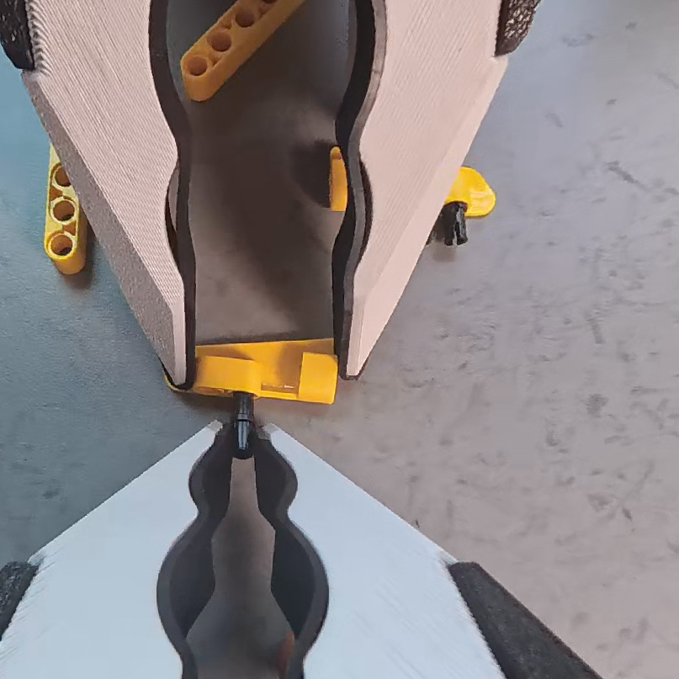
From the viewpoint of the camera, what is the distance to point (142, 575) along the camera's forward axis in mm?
85

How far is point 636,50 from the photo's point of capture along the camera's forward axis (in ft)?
0.638

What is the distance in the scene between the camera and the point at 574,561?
15.3 centimetres

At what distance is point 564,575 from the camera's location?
0.152 metres

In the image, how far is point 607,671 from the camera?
0.146 meters

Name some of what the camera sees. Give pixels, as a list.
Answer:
- black pin (241, 421)
